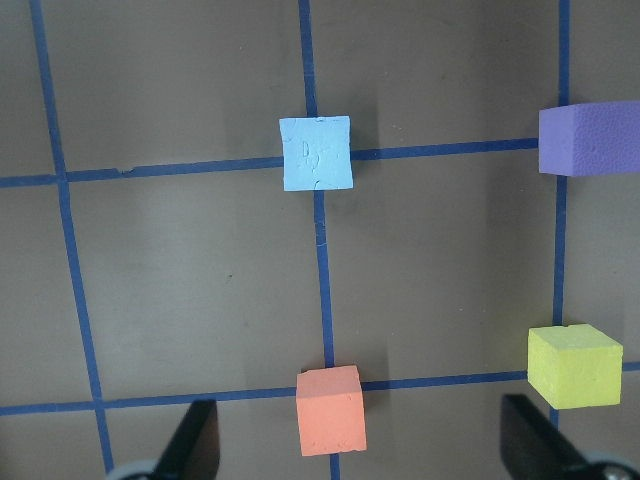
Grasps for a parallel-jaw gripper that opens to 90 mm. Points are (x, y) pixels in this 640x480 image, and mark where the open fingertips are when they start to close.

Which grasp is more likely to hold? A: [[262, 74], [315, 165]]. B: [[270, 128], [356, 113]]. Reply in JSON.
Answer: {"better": "B", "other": "finger_hits_object"}

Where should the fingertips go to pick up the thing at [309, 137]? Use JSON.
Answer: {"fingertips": [[274, 156], [359, 151]]}

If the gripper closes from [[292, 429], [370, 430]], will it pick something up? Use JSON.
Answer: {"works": true}

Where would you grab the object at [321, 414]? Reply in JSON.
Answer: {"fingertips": [[289, 411], [371, 403]]}

